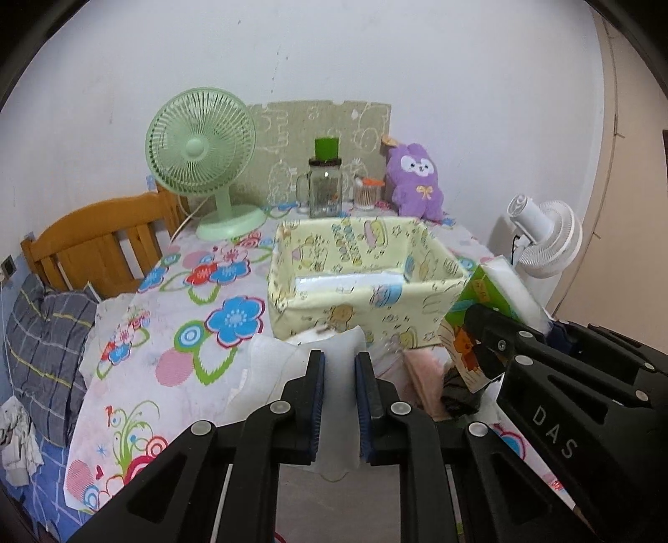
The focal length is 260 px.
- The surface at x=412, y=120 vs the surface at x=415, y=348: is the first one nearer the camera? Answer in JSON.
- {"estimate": false}
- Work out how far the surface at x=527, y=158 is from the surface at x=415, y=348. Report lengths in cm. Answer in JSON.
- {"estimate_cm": 87.0}
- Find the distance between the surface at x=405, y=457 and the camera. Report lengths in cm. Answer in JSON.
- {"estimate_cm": 6.2}
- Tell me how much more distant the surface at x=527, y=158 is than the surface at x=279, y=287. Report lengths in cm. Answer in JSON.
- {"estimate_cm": 40.6}
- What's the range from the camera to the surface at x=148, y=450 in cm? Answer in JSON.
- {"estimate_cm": 16.8}
